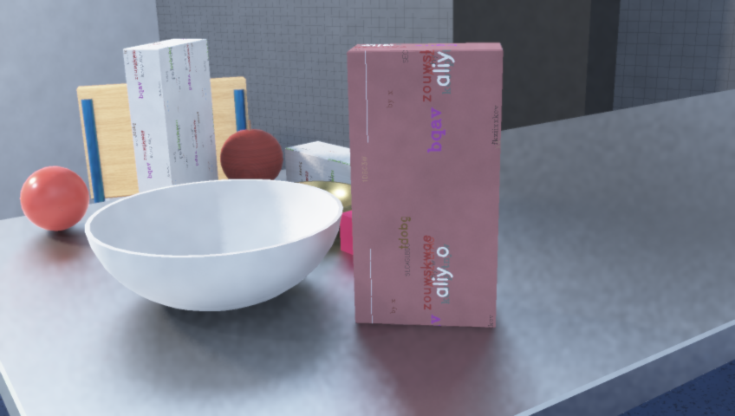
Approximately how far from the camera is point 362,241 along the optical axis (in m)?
0.493

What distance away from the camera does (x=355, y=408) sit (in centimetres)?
41.4

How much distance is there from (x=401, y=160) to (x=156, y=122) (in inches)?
12.68

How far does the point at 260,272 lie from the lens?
19.23 inches

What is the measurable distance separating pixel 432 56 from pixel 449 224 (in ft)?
0.335

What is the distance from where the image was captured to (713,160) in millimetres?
889

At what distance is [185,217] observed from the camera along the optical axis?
624 mm

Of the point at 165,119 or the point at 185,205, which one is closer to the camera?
the point at 185,205

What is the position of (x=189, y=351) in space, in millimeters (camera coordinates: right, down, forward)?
(-108, 87, 480)

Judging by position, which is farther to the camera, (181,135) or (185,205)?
(181,135)

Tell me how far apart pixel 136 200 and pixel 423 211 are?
0.240 metres

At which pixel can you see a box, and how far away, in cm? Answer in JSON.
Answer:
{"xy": [425, 182], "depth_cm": 47.7}

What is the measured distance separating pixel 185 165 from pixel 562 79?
179.0 centimetres

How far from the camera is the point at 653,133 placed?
3.393 feet

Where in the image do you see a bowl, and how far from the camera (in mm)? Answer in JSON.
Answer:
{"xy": [211, 231], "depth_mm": 627}

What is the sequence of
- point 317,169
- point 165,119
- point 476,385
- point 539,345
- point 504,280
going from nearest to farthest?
point 476,385 < point 539,345 < point 504,280 < point 165,119 < point 317,169

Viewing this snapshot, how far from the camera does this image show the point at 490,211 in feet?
1.566

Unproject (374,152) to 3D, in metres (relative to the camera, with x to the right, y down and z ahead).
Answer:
(0.004, -0.034, 0.475)

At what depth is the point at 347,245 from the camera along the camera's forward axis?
2.078 ft
